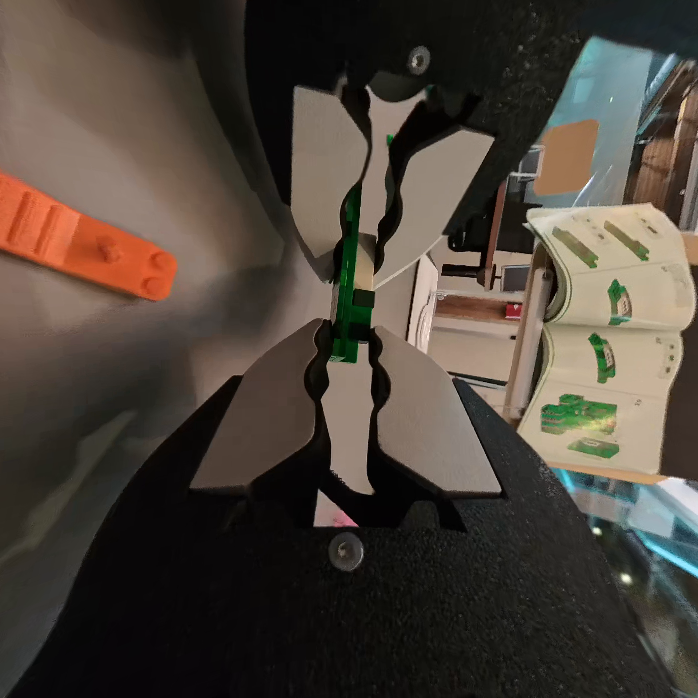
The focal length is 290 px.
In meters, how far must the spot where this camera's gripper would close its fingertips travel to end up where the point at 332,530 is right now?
0.101

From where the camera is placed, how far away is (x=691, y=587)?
117.17 inches

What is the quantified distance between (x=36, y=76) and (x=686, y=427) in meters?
0.645

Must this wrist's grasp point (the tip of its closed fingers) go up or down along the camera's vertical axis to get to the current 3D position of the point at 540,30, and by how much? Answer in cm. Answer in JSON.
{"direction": "up", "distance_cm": 7.1}

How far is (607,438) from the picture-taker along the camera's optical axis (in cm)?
40.6

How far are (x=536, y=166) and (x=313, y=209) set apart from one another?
2067 millimetres

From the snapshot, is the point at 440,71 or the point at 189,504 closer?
the point at 189,504

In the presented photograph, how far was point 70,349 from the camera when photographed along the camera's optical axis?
8.3 centimetres

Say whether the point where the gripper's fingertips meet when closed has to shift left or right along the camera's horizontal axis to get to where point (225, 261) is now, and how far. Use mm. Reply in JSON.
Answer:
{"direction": "left", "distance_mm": 53}

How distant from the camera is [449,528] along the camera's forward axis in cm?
6.3

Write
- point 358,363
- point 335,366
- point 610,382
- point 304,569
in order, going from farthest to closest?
1. point 610,382
2. point 358,363
3. point 335,366
4. point 304,569

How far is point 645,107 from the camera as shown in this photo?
3243 millimetres

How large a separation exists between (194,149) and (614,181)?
468.4 cm

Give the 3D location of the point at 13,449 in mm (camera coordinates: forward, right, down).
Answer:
(75, -86, 26)

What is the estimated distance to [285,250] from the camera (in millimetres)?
160

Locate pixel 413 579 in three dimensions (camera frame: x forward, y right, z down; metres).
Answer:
(0.046, 0.010, 0.036)

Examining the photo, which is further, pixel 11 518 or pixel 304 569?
pixel 11 518

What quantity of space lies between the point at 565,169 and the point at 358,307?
6.569 feet

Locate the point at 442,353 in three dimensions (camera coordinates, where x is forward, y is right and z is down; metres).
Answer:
(3.841, 1.228, 0.064)

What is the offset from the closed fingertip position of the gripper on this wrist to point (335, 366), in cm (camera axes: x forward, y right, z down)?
(9.4, -1.1, 2.4)

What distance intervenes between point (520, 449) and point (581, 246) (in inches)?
16.22

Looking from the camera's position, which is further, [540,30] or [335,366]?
[335,366]

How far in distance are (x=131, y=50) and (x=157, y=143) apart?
0.022 meters

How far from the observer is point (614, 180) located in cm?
323.8

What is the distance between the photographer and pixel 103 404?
9.2 cm

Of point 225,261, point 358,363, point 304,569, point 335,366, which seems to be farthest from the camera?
point 358,363

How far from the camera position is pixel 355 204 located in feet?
0.455
